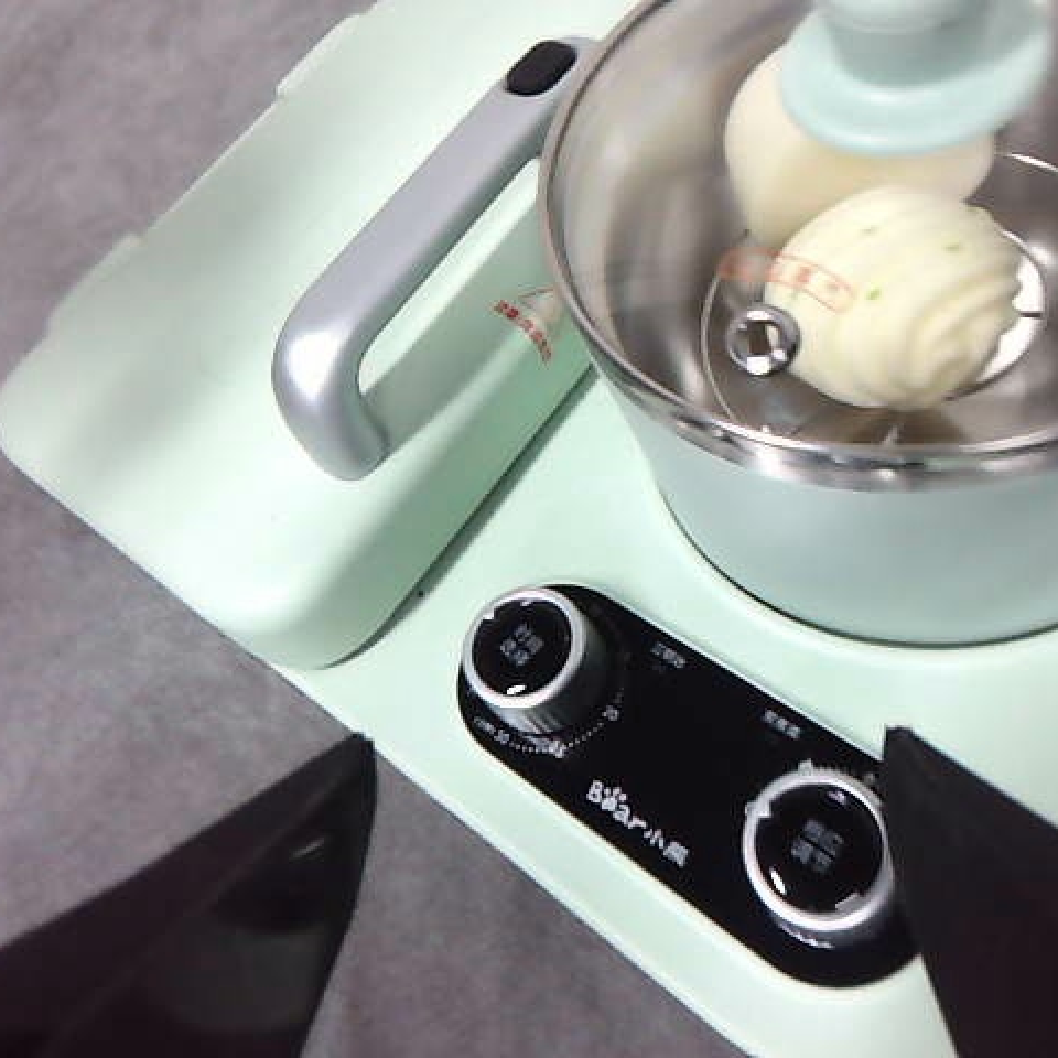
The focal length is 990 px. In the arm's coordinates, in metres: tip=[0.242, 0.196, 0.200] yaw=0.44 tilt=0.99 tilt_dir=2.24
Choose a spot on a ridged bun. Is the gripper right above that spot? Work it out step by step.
Ridged bun: at (895, 289)
Spot straight below the gripper: (787, 940)
Error right in the image ≈ 0.044 m
Error up in the image ≈ 0.120 m
Image right, in the arm's axes = (cos(yaw), sin(yaw)) = (cos(0.44), sin(0.44)) = (0.905, 0.426)
Image up, in the arm's axes = (-sin(yaw), cos(yaw)) = (-0.426, 0.905)
Move = error right × image right + error up × image up = 0.044 × (0.905, 0.426) + 0.120 × (-0.426, 0.905) = (-0.011, 0.127) m
Goal = tip + move = (0.242, 0.196) + (-0.011, 0.127) = (0.231, 0.323) m
Length of the move = √((-0.011)² + 0.127²) = 0.127 m
Lined up (within 0.02 m)? 0.127 ≥ 0.02, so no
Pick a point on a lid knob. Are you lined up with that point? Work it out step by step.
Lid knob: at (904, 67)
Spot straight below the gripper: (787, 940)
Error right in the image ≈ 0.050 m
Error up in the image ≈ 0.122 m
Image right, in the arm's axes = (cos(yaw), sin(yaw)) = (cos(0.44), sin(0.44)) = (0.905, 0.426)
Image up, in the arm's axes = (-sin(yaw), cos(yaw)) = (-0.426, 0.905)
Move = error right × image right + error up × image up = 0.050 × (0.905, 0.426) + 0.122 × (-0.426, 0.905) = (-0.007, 0.132) m
Goal = tip + move = (0.242, 0.196) + (-0.007, 0.132) = (0.235, 0.328) m
Length of the move = √((-0.007)² + 0.132²) = 0.132 m
Lined up (within 0.02 m)? 0.132 ≥ 0.02, so no
